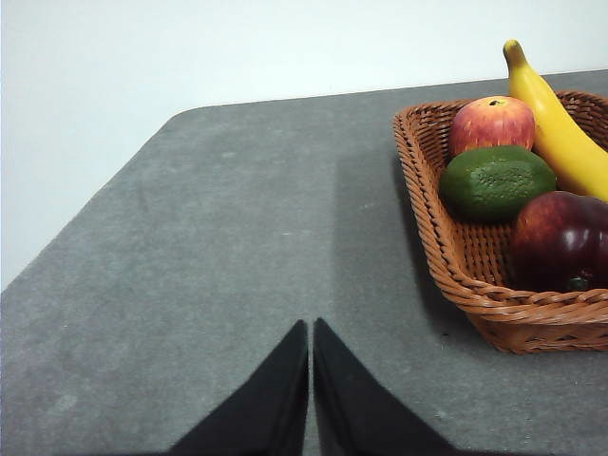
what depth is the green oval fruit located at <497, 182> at 308 millimetres.
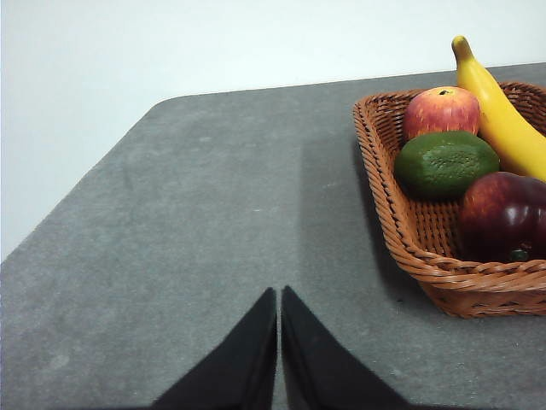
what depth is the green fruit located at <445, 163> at 308 millimetres.
